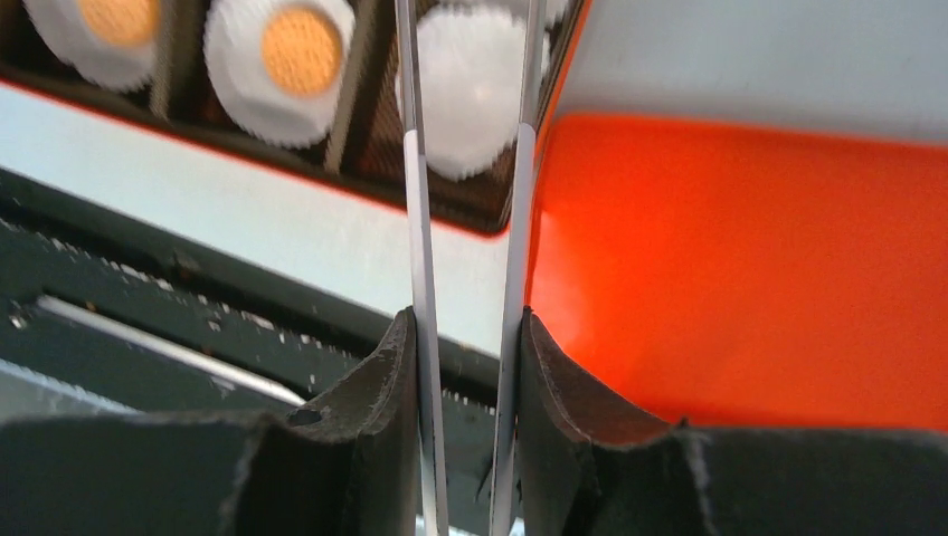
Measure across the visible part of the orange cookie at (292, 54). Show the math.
Actual size ≈ 4.9 cm
Endpoints: (264, 64), (340, 38)
Apparent size = √((340 − 264)² + (64 − 38)²) = 80 px
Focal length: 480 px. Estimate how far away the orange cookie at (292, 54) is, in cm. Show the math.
Distance = focal length × actual size ÷ apparent size = 480 × 4.9 ÷ 80 = 29.4 cm
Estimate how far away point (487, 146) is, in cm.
29.4
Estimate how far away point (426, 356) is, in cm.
11.6
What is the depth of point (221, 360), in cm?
36.5
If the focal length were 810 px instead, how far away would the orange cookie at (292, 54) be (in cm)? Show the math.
Distance = focal length × actual size ÷ apparent size = 810 × 4.9 ÷ 80 = 49.6 cm
